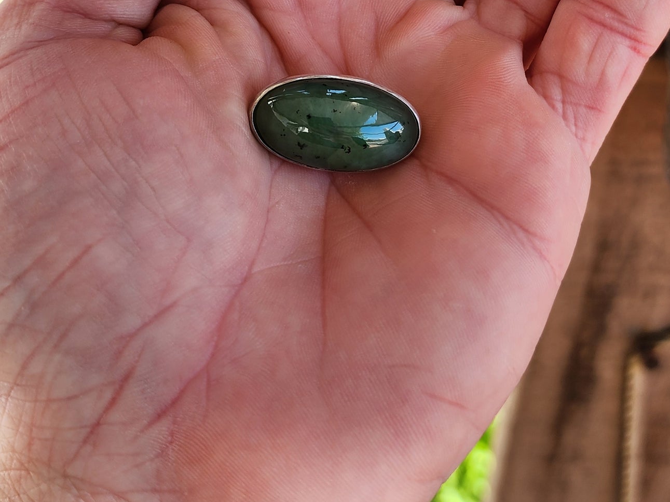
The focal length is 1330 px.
<question>How wide is the silver bezel setting, for grasping purposes?</question>
<answer>1.6cm wide.</answer>
<question>Quick check: width of the polished gemstone?</question>
<answer>I'd say 1.5cm.</answer>
<question>Next: overall length of the silver bezel setting.</question>
<answer>Roughly 2.9cm at its longest.</answer>
